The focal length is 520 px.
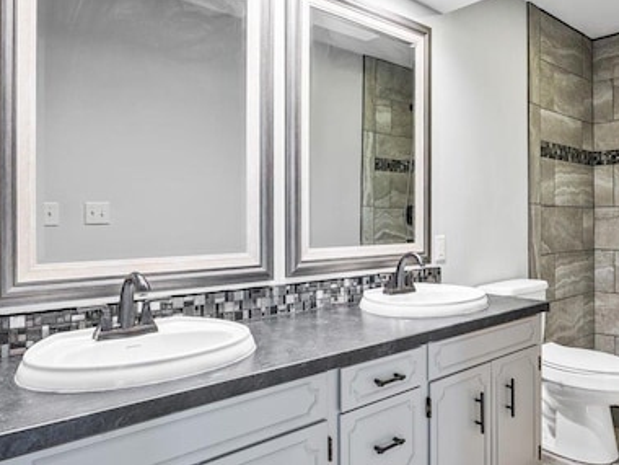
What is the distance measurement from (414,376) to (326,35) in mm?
1375

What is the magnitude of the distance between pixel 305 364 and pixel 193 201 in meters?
0.72

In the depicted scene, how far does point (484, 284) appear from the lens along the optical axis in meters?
2.70

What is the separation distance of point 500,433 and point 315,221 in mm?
1108

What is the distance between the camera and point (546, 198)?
3.12 meters

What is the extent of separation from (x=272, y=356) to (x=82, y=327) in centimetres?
58

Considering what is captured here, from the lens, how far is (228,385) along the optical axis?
123 centimetres

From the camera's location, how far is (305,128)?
203cm

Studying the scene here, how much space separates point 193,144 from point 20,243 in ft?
1.92

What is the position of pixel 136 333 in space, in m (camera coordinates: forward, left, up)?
(1.52, 0.47, -0.28)

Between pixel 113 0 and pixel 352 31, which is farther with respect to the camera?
pixel 352 31

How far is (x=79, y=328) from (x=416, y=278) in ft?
4.74

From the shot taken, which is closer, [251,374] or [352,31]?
[251,374]

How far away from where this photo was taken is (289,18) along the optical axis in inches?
77.9

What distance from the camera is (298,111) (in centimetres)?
201

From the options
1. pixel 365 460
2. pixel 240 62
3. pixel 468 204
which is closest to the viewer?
pixel 365 460

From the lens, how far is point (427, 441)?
68.1 inches

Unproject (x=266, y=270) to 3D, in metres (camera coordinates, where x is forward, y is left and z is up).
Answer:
(1.93, 0.15, -0.14)

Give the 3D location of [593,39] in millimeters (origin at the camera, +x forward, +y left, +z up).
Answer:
(3532, -2105, 1427)

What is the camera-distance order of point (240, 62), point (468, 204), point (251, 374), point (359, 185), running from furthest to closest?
point (468, 204) → point (359, 185) → point (240, 62) → point (251, 374)

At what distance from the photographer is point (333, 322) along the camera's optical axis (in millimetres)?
1842

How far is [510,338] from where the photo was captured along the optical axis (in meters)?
2.00
